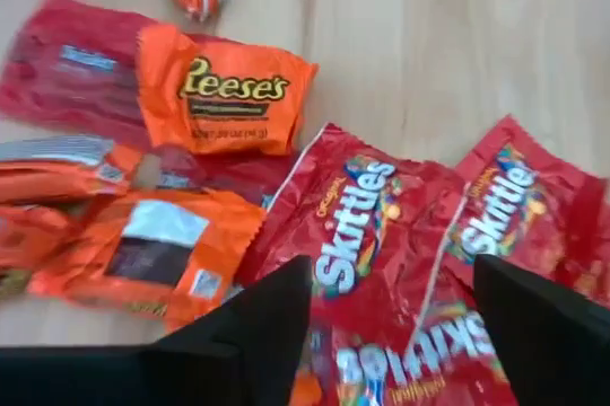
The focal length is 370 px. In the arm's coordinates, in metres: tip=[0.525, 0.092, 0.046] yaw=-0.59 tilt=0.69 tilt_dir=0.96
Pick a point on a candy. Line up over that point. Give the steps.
Candy: at (368, 226)
Spot straight below the gripper: (387, 277)
Error right in the image: about -0.006 m
Error up in the image: about 0.020 m
Image right, in the arm's axes = (cos(yaw), sin(yaw)) = (cos(-0.59), sin(-0.59)) = (0.831, -0.556)
Image up, in the arm's axes = (-sin(yaw), cos(yaw)) = (0.556, 0.831)
Move = error right * image right + error up * image up = -0.006 * (0.831, -0.556) + 0.020 * (0.556, 0.831) = (0.006, 0.020) m
Goal = tip + move = (0.525, 0.092) + (0.006, 0.020) = (0.531, 0.112) m
Distance to move = sqrt(0.006^2 + 0.020^2) = 0.021 m
Lined up already (within 0.02 m)? 0.021 >= 0.02, so no
